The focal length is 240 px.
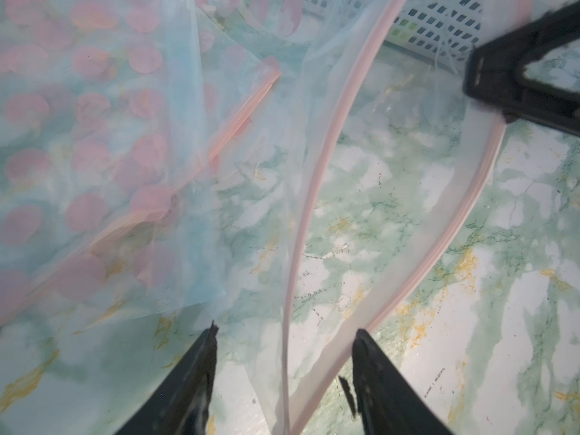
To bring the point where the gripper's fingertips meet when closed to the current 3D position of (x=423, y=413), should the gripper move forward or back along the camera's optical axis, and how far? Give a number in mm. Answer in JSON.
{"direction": "back", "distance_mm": 34}

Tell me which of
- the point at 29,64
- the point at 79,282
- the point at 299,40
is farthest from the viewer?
the point at 299,40

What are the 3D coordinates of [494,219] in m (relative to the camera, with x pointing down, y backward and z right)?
(0.002, -0.266, 0.216)

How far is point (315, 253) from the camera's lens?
20.9 centimetres

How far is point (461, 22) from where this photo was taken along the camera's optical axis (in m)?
0.239

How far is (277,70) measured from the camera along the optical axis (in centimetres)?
24.0

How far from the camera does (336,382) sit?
0.625 feet

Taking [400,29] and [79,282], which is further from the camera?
[400,29]

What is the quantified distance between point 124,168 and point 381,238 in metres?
0.224

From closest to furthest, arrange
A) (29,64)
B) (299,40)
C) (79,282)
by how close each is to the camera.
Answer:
(79,282)
(29,64)
(299,40)

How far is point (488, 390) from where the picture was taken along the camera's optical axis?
0.718 feet

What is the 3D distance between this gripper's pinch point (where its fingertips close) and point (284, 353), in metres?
0.098

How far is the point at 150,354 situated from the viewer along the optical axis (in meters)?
0.164

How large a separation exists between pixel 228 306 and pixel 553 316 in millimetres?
315

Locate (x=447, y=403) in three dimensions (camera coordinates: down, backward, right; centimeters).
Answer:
(14.0, -20.7, 12.6)

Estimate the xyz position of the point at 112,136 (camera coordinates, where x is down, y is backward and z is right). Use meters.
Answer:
(-0.061, -0.187, -0.143)

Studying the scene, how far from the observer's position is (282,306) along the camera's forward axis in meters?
0.192

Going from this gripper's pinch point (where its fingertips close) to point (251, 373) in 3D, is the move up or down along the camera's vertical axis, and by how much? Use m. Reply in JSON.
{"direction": "down", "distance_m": 0.058}

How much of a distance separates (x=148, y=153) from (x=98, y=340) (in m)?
0.129

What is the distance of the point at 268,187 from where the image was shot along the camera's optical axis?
211mm

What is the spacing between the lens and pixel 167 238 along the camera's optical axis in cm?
18.1

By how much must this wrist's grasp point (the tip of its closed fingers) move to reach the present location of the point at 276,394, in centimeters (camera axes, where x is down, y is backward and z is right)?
(7.2, -8.0, -0.6)

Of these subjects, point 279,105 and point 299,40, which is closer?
point 279,105

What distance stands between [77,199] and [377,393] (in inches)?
8.42

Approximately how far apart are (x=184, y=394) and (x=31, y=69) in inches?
10.37

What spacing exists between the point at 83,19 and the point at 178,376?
0.945 ft

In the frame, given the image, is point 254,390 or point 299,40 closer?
point 254,390
